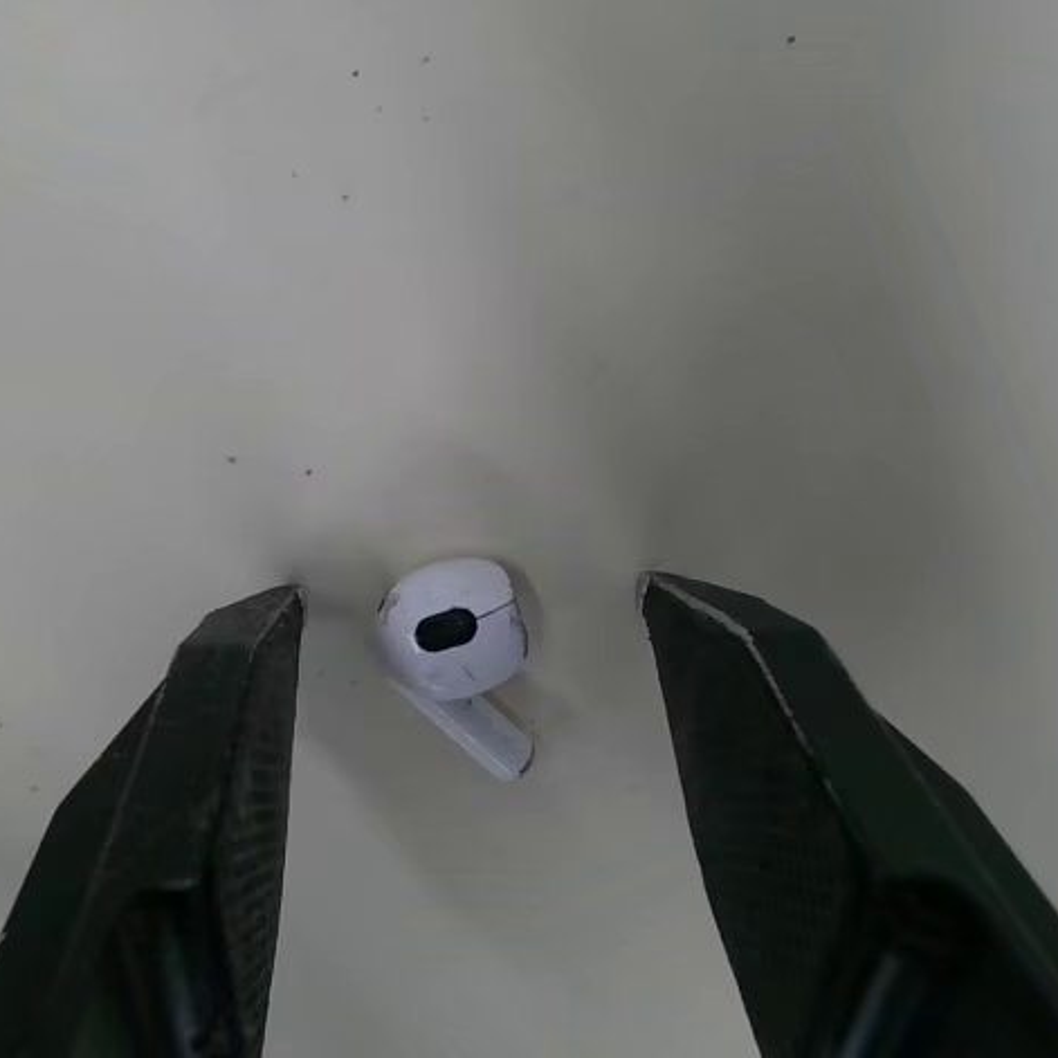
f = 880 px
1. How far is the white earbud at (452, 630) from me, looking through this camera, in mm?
98 millimeters.
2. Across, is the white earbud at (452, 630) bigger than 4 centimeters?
No.
